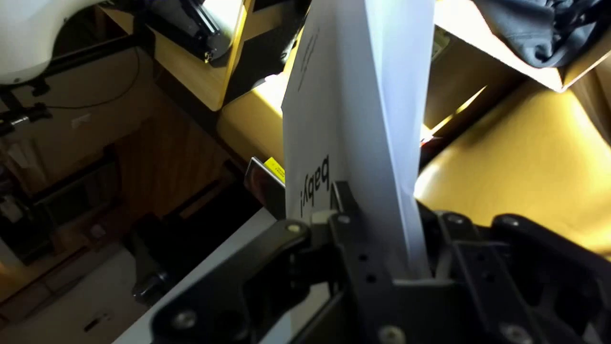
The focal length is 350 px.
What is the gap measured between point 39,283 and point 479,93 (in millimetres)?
5268

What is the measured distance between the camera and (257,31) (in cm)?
97.2

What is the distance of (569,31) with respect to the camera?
48.4cm

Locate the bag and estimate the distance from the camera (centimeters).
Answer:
(372, 120), 14.1 centimeters

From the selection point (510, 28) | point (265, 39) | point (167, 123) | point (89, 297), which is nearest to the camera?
point (510, 28)

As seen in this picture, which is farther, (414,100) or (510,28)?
(510,28)

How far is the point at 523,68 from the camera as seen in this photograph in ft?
1.65

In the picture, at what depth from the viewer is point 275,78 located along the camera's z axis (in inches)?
44.29

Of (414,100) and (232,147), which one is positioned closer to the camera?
(414,100)

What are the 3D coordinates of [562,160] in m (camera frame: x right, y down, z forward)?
(0.350, -0.018, 0.482)

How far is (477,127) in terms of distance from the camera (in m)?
0.82

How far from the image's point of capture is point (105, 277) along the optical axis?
4.60 m

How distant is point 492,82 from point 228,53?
1.994 ft

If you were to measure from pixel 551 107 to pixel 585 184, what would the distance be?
0.14 meters

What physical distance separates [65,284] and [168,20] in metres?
4.79

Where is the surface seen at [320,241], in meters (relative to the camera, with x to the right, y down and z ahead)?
(0.005, 0.024, 0.123)

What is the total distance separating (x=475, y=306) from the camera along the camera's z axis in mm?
79

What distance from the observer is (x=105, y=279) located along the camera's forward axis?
458.5 centimetres
